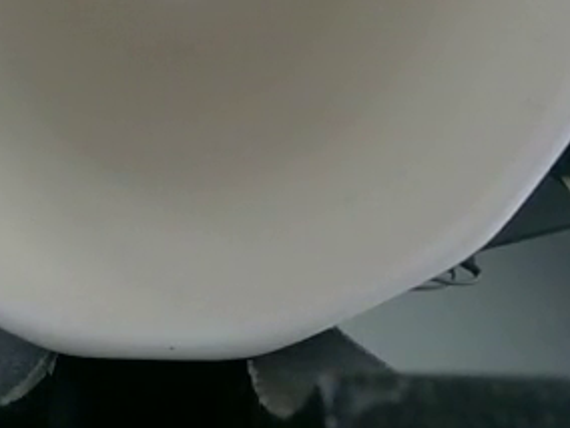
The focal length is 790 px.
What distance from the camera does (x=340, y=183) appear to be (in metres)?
0.085

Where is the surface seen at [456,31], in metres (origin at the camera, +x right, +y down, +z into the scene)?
(0.018, -0.020, 0.085)

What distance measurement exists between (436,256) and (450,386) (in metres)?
0.042

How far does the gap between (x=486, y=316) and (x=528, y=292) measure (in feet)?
0.633

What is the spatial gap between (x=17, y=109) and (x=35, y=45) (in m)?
0.011

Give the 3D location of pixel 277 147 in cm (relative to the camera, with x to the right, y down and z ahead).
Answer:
(-0.1, -0.8, 9.0)

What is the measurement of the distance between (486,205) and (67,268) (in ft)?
0.140

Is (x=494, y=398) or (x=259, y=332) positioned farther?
(x=259, y=332)

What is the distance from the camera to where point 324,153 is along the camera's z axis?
8.8 centimetres

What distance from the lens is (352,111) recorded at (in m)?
0.089

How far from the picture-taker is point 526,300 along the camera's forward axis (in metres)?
2.410

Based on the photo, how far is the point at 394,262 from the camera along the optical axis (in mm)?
79

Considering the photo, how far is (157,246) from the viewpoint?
0.275 feet

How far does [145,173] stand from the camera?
0.292 feet

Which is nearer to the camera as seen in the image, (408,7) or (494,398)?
(494,398)

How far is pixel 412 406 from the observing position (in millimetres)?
37

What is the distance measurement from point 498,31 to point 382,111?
0.048ft

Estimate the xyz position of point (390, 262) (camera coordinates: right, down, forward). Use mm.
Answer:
(10, 5, 80)

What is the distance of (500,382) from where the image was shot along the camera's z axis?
3.8 cm
